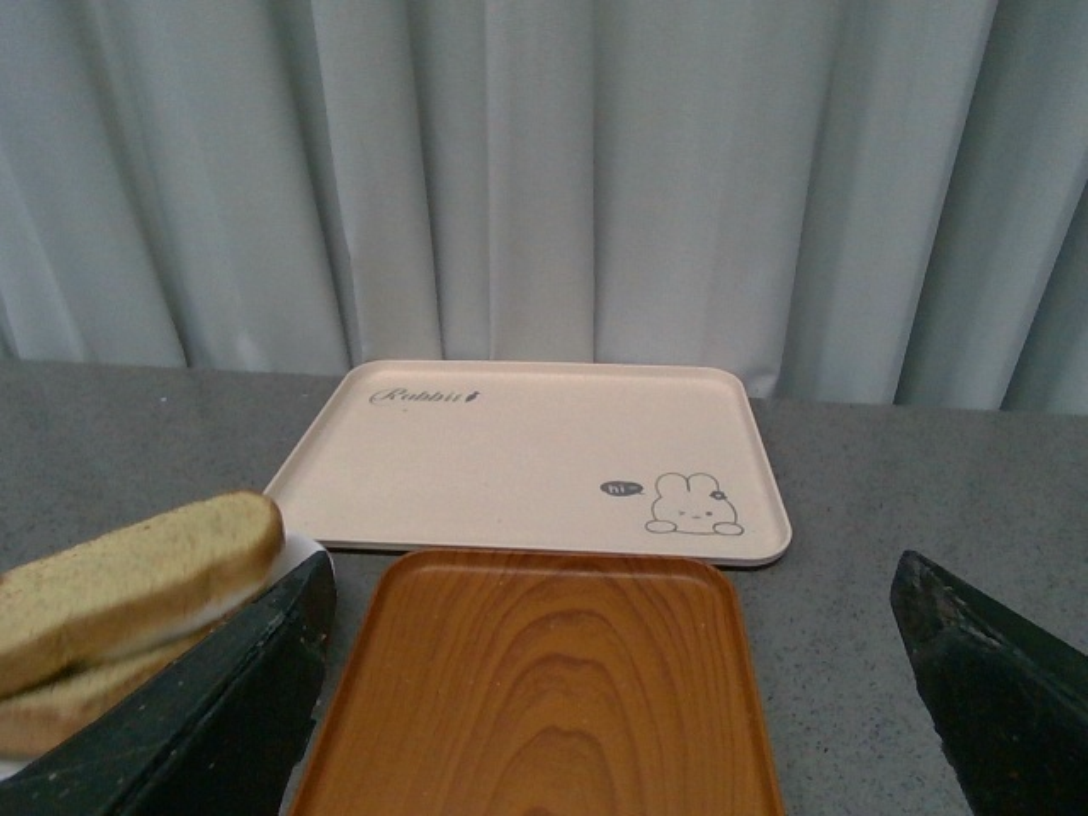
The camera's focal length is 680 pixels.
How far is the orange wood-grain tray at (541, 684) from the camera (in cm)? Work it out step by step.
True span ≈ 22.2 cm
Opposite edges: (340, 683), (753, 683)
Span in pixels = 753 − 340 = 413 px
Depth = focal length × true span / span in pixels = 680 × 22.2 / 413 = 36.6 cm
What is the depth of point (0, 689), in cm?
27.9
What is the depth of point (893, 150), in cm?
52.8
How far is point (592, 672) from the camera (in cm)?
37.2
